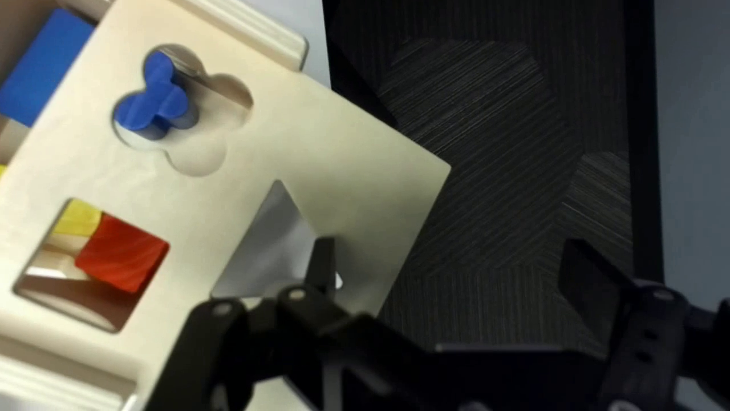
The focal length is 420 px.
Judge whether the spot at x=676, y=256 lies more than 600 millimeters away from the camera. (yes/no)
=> Yes
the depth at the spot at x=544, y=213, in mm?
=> 1206 millimeters
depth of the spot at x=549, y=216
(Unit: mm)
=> 1211 millimeters
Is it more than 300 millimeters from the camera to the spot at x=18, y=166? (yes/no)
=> No
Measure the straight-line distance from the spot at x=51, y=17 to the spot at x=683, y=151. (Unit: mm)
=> 1377 millimeters
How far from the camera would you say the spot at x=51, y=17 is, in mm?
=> 200 millimeters
